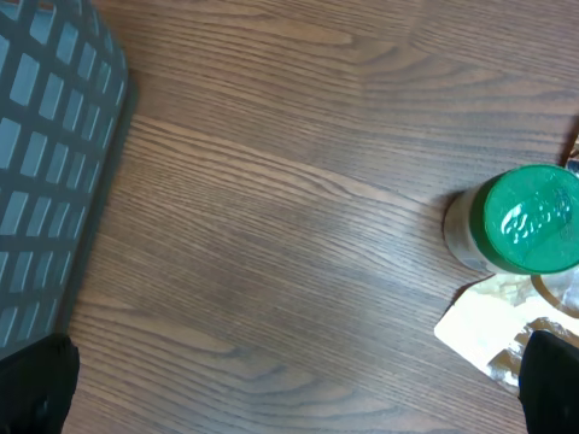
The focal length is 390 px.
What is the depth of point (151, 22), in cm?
36.3
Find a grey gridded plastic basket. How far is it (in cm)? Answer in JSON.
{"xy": [17, 100], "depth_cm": 20.3}
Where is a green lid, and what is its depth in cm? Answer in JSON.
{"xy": [534, 212], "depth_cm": 22.7}
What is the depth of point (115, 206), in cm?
34.5
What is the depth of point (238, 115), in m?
0.343
